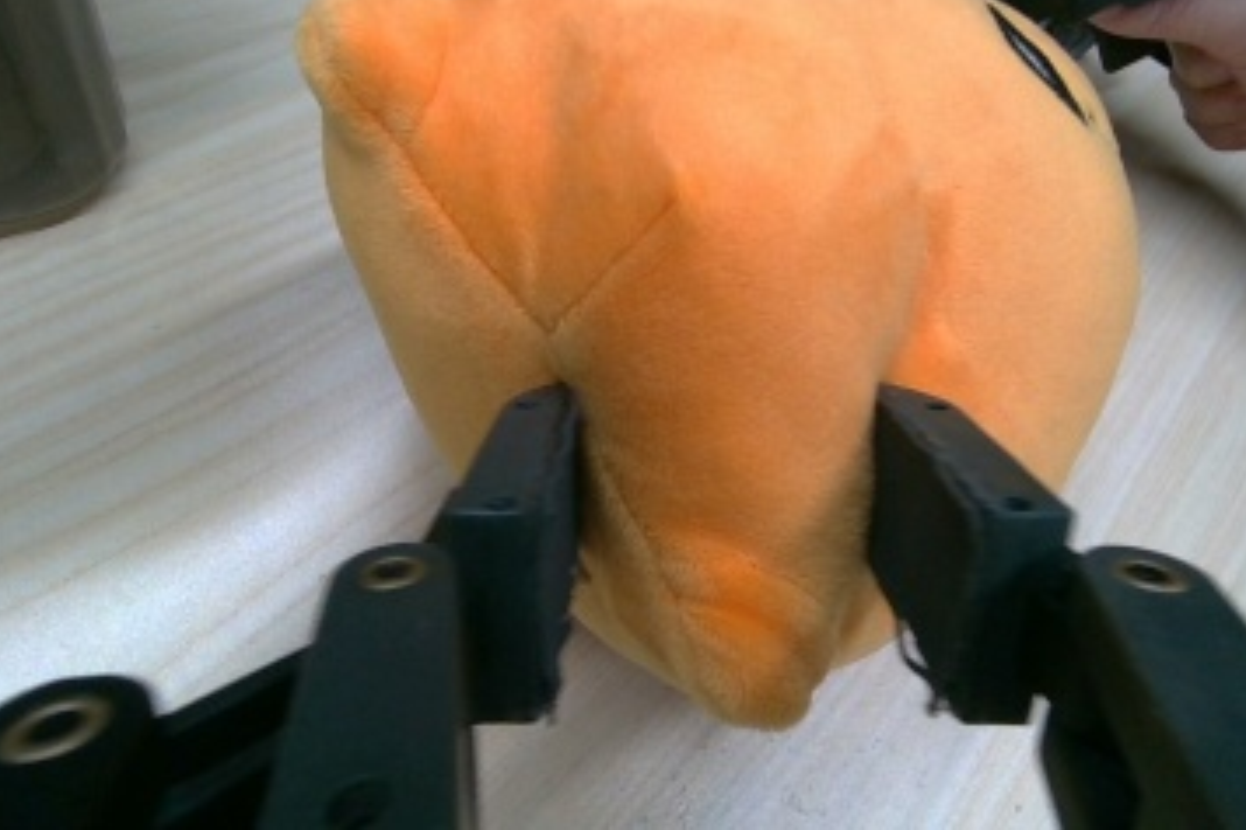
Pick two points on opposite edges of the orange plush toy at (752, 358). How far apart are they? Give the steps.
True span ≈ 11.3 cm
Edges: (397, 358), (1118, 358)
Apparent span = 1118 - 397 = 721 px
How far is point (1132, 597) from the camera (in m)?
0.064
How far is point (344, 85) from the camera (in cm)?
9.0
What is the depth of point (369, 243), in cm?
9.9
